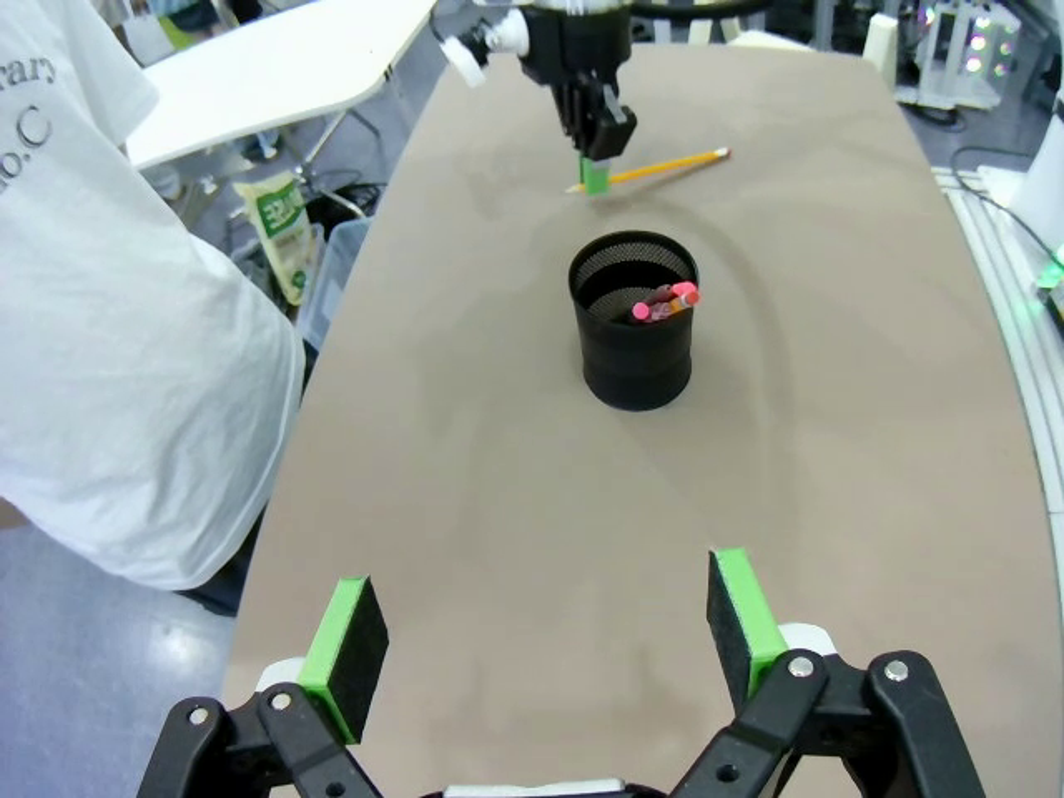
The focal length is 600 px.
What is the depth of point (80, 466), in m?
0.41
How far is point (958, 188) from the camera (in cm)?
67.0
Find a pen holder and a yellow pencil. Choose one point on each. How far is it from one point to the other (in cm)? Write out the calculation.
Pen holder: pixel (637, 364), depth ~ 38.7 cm
Yellow pencil: pixel (722, 153), depth ~ 55.8 cm
Gap in the image plane ~ 26.5 cm
Depth gap = 55.8 - 38.7 = 17.1 cm
Distance = sqrt(gap in the image plane**2 + depth gap**2) = sqrt(26.5**2 + 17.1**2) = 31.5 cm
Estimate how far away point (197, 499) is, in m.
0.51
